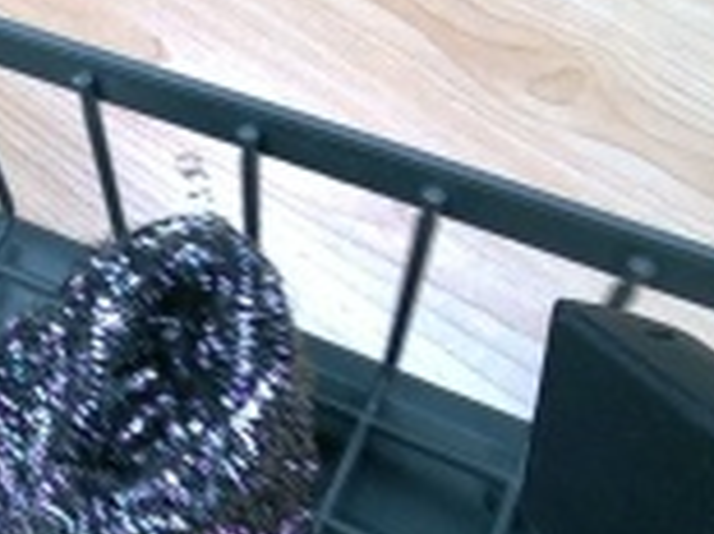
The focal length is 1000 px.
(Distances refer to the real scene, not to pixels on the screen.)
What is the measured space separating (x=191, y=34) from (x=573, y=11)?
103mm

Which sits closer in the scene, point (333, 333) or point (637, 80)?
point (333, 333)

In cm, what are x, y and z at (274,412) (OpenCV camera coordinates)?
(-1.0, 1.8, 12.5)

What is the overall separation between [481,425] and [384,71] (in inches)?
4.68

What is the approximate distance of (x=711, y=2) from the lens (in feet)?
0.967

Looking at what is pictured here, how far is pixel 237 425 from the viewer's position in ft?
0.402

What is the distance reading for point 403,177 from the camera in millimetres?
140

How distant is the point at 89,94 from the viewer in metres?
0.148

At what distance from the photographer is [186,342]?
0.127 m

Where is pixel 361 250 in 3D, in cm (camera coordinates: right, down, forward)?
(0.0, -0.4, 25.0)

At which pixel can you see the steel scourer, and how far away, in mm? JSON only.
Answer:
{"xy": [131, 448], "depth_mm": 121}

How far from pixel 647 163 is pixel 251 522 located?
0.174 m

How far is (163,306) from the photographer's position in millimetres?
129

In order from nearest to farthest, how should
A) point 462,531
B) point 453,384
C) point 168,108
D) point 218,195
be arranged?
point 168,108, point 462,531, point 453,384, point 218,195

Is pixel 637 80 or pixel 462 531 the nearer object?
pixel 462 531

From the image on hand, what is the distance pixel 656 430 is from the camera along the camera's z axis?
8.9 cm

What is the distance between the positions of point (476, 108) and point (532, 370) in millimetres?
74

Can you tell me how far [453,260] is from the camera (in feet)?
0.821
